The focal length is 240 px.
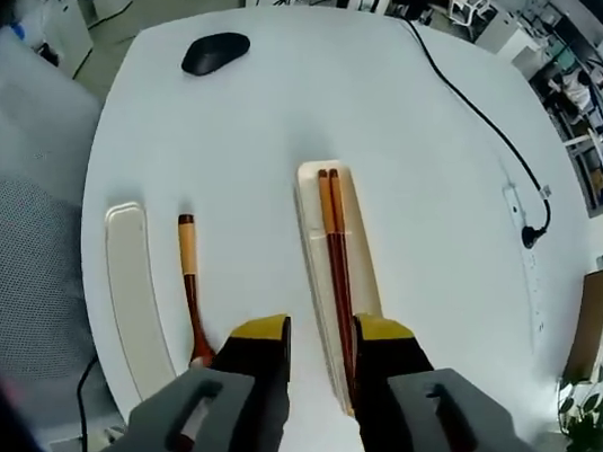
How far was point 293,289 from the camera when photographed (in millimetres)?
208

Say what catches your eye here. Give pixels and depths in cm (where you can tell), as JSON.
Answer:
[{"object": "cream cutlery case", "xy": [366, 254], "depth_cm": 20.2}, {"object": "mesh chair", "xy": [23, 229]}, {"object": "power strip", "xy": [532, 278]}, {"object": "black cable", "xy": [482, 116]}, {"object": "black mouse", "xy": [216, 51], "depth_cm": 23.6}, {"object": "wooden spoon", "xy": [188, 292], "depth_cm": 19.1}]

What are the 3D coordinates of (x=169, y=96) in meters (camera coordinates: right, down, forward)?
(-0.176, -0.165, 0.243)

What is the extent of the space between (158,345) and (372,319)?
20.1cm

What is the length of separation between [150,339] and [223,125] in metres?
0.238

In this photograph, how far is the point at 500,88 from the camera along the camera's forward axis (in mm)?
368

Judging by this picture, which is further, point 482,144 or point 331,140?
point 482,144

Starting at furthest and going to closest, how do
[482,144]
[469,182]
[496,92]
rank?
[496,92] > [482,144] > [469,182]

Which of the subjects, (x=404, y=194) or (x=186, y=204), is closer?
(x=186, y=204)

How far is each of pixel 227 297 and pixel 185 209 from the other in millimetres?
93

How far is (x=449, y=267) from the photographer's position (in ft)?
0.758

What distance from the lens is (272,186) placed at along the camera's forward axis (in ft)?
0.752

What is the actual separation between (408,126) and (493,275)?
0.764 feet

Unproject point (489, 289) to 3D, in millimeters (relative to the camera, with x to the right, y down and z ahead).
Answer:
(242, 88, 231)

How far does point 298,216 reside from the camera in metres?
0.225

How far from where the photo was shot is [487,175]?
0.900ft

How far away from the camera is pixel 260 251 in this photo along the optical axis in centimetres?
21.3

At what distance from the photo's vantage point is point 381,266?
22.3 centimetres
